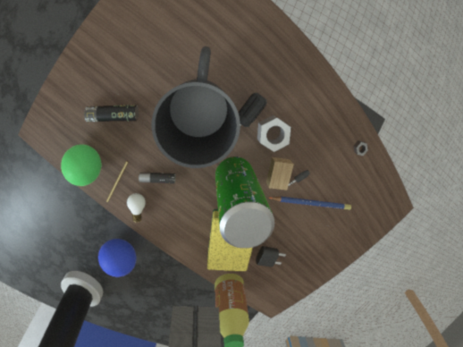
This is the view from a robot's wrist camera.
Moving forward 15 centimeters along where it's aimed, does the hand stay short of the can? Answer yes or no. No
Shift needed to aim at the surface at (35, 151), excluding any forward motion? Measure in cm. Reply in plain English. Translate 26.1 centimeters left and 2.0 centimeters up.
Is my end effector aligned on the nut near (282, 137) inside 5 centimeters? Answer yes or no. No
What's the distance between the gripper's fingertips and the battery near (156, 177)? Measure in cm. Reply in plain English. Around 24.1 centimeters to the battery near (156, 177).
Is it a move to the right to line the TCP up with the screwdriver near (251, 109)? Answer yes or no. Yes
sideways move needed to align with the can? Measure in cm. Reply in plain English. Something like 3.9 centimeters right.
